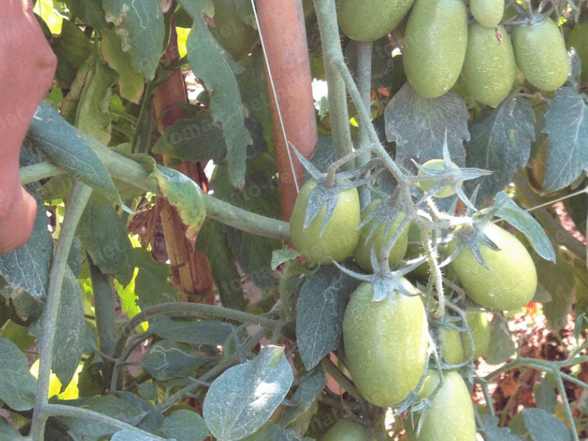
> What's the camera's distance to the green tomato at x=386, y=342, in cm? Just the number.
61.9
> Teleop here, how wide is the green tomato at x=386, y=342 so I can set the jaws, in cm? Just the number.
4.1
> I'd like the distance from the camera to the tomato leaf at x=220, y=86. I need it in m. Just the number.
0.672
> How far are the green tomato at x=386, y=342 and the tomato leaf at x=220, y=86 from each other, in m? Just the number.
0.167
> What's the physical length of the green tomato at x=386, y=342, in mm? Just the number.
65
